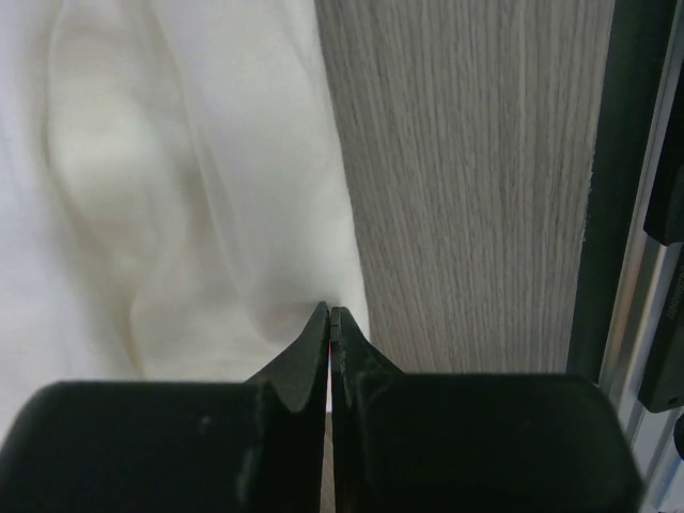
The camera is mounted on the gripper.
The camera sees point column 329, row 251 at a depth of 150 mm.
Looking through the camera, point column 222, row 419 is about 31 mm away.
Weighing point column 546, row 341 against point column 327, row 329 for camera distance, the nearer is point column 327, row 329.
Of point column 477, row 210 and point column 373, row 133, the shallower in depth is point column 373, row 133.
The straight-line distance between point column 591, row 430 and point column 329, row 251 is 122 mm.
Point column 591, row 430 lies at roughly 32 mm from the camera.
